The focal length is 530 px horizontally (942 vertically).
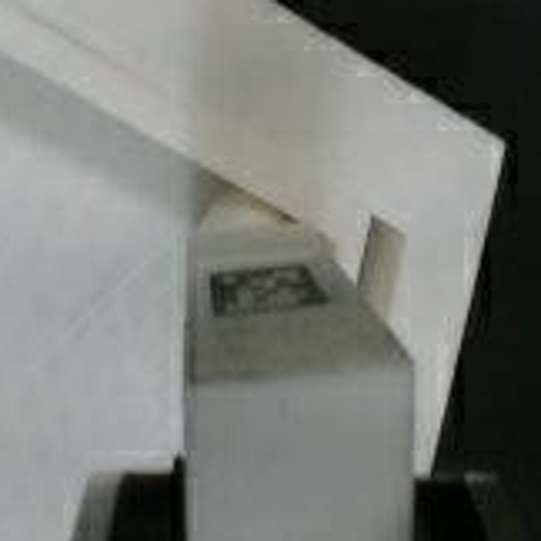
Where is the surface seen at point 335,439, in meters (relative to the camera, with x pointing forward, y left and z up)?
(0.068, -0.008, -0.012)

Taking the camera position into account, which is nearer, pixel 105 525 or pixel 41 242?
pixel 105 525

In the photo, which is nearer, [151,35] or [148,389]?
[151,35]

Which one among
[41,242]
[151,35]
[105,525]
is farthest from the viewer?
[41,242]

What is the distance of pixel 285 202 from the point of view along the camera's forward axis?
0.433 feet

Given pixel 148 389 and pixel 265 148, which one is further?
pixel 148 389

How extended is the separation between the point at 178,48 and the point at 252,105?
0.063 ft

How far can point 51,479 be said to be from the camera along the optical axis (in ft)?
0.536

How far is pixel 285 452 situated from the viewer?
67mm

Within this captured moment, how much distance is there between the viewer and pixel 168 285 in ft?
0.514

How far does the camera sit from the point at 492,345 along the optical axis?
0.570 feet

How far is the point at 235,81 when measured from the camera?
0.126 m

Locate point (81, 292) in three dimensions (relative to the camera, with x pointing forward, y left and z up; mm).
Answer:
(155, 56, -4)

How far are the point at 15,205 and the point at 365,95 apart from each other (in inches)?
3.95

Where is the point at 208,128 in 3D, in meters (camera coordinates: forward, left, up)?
(0.127, 0.015, 0.019)

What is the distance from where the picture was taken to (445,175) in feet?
0.443

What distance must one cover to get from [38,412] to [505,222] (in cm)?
14.8

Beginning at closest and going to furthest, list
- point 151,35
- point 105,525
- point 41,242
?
1. point 105,525
2. point 151,35
3. point 41,242

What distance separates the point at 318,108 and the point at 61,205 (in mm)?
77

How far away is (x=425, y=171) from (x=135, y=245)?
82 mm

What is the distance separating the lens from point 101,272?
155 mm

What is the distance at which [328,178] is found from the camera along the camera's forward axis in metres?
0.132

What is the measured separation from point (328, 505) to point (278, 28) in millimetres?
75
